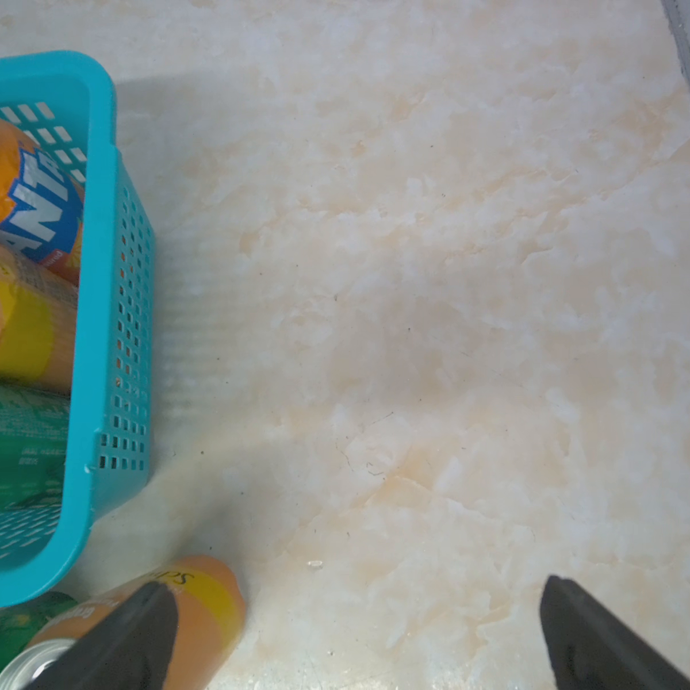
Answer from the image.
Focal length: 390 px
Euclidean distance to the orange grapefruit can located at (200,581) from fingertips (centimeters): 16
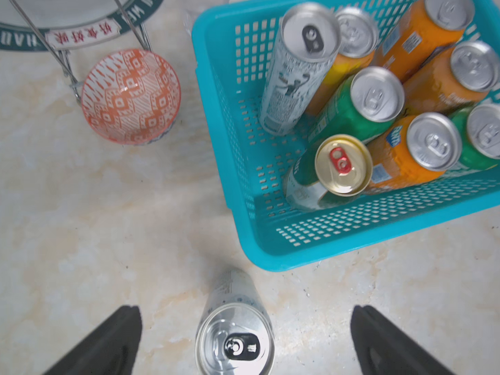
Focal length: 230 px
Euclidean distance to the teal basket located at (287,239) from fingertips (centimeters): 16
